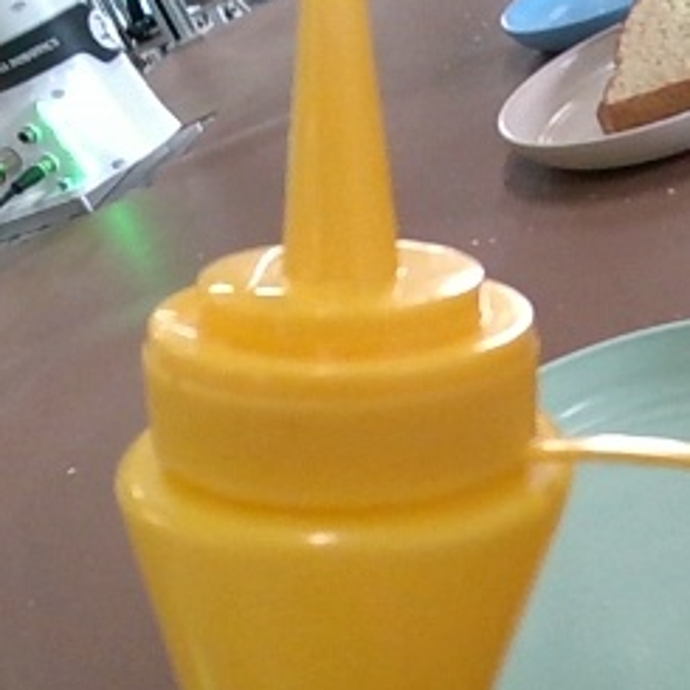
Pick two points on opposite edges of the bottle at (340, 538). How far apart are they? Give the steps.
Actual size ≈ 3.8 cm
Opposite edges: (119, 468), (524, 597)
Size in the image = √((524 - 119)² + (597 - 468)²) = 425 px
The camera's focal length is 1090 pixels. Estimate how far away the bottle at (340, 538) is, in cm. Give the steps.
Depth = focal length · actual size / size in the image = 1090 · 3.8 / 425 = 9.7 cm
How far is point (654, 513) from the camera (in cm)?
32.1
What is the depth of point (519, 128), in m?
0.606
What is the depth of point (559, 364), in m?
0.368
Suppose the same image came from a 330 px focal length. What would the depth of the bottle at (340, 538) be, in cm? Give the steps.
Depth = focal length · actual size / size in the image = 330 · 3.8 / 425 = 3.0 cm
